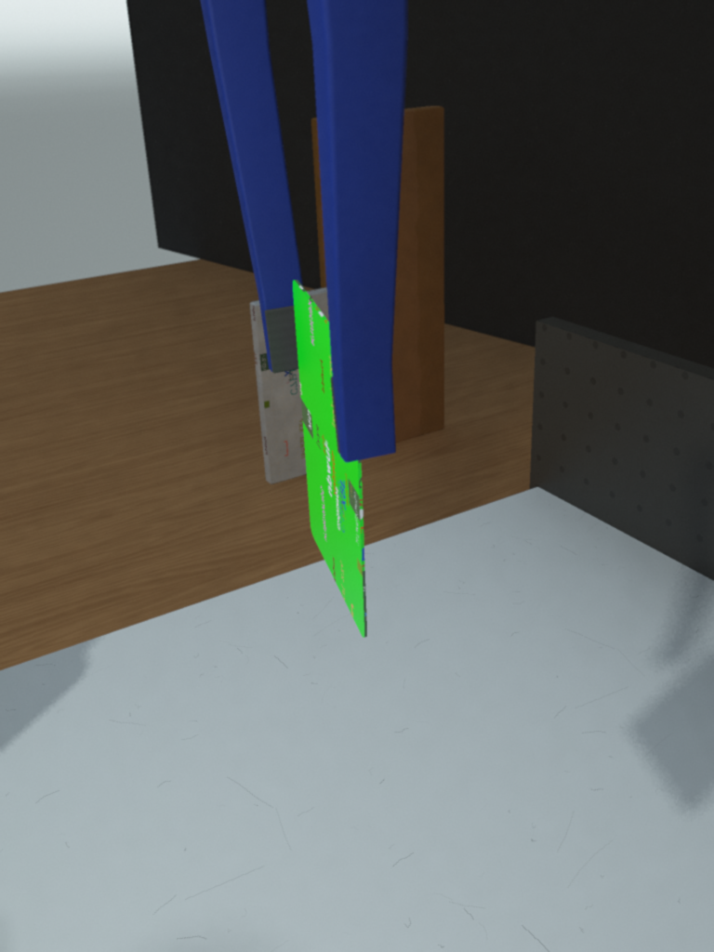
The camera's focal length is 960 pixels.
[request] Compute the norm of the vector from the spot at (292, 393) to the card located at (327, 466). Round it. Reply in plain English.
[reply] The vector from the spot at (292, 393) to the card located at (327, 466) has a length of 221 cm.
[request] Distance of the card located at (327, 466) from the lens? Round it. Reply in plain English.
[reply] The z-distance from the camera to the card located at (327, 466) is 26 cm.
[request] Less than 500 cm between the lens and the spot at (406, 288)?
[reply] Yes
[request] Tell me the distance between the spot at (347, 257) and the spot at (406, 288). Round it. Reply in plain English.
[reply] The spot at (406, 288) lies at a distance from the spot at (347, 257) of about 243 cm.
